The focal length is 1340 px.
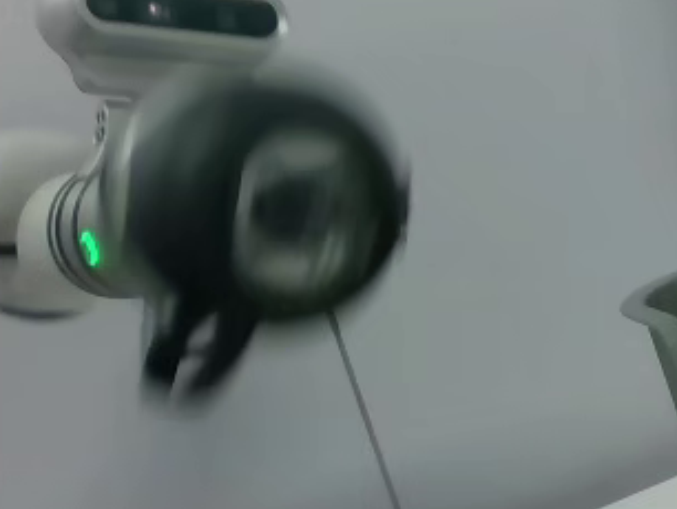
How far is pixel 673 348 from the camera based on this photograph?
1.553 ft

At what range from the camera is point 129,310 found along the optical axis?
0.818 meters

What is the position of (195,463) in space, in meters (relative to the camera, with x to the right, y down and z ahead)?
(-0.089, 0.131, 0.839)

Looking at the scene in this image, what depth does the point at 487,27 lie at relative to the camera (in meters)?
0.847

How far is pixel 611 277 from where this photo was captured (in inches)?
34.74

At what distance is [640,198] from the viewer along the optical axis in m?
0.879

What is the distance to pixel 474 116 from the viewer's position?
85.3 centimetres

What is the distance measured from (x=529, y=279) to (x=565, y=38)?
157 mm

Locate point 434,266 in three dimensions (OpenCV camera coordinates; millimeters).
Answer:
(62, 8, 860)

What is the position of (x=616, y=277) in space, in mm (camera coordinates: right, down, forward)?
(184, 15, 883)

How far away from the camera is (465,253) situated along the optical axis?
2.830 feet

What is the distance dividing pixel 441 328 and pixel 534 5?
0.214m

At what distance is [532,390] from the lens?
0.880 meters

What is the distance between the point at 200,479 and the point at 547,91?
1.086 feet

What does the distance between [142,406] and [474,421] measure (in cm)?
21.6

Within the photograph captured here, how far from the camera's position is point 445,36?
844 millimetres
